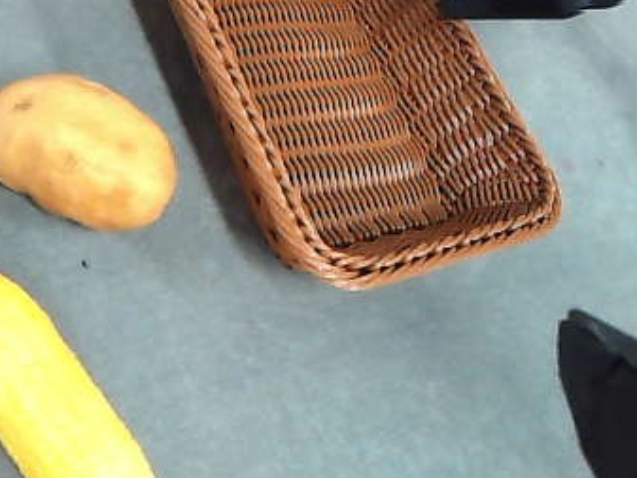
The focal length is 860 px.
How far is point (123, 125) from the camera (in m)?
0.390
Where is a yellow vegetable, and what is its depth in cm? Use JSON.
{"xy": [76, 452], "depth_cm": 32.4}
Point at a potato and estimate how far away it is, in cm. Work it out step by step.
Location: (63, 140)
Edges: (47, 208), (107, 90)
Size in pixels = sqrt((107 - 47)^2 + (208 - 90)^2) = 132 px
Physical size ≈ 6.0 cm
Depth = focal length * physical size / size in pixels = 860 * 6.0 / 132 = 39.1 cm
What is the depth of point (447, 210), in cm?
53.3
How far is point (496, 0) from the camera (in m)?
0.497
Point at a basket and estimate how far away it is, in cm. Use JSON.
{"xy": [392, 163], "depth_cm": 53.2}
